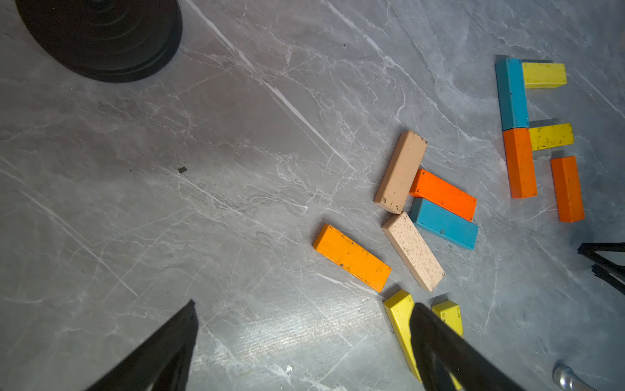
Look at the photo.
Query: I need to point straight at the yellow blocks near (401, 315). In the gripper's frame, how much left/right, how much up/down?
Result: 103 mm right and 130 mm down
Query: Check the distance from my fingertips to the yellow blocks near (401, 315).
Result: 190 mm
